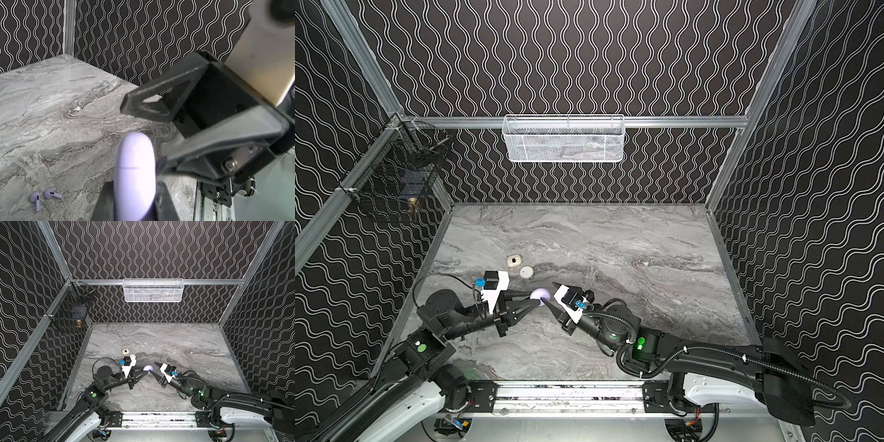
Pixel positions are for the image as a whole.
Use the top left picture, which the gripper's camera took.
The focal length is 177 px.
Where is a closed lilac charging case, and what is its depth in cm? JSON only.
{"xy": [135, 182], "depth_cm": 7.8}
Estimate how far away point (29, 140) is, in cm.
43.4
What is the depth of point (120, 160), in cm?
8.4
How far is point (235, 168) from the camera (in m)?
0.129
